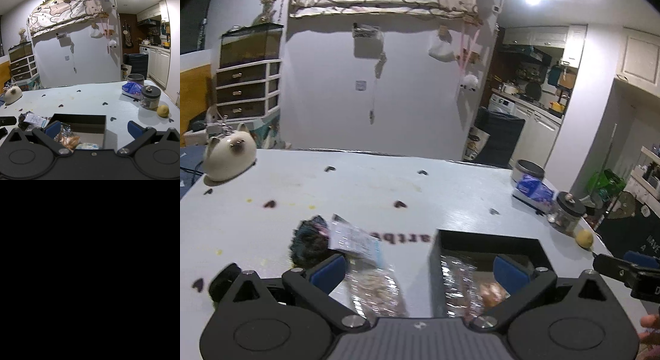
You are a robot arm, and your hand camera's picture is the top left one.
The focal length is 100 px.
the metal tin at (135, 79) z-depth (mm): 579
the white cat-shaped ornament at (13, 94) z-depth (mm): 637
the yellow lemon at (162, 110) z-depth (mm): 336
the white printed packet at (35, 119) z-depth (mm): 403
the black-lidded jar at (150, 97) z-depth (mm): 378
the tissue pack at (132, 88) z-depth (mm): 494
est. distance the black open box at (79, 120) to the tissue pack at (132, 88) (mm): 313
the black open box at (79, 120) range from camera (mm): 356
